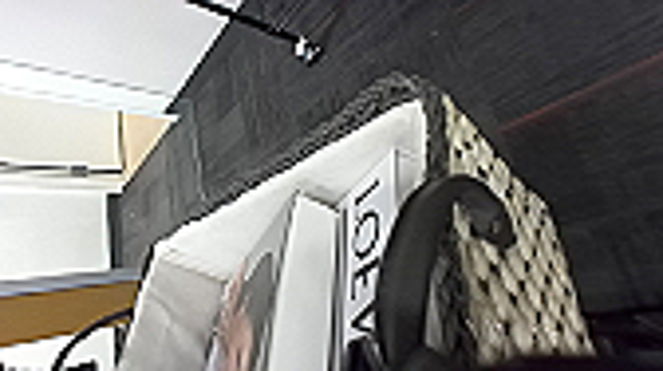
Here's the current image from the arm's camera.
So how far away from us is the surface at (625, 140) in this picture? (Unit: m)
0.611 meters.
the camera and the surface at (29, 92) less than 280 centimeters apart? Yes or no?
Yes.
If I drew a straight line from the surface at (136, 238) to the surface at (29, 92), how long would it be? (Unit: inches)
52.9 inches.
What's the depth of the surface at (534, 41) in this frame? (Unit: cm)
72.4 centimeters.
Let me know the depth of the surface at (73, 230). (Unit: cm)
264.0 centimeters.
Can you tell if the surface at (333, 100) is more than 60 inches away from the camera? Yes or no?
No.
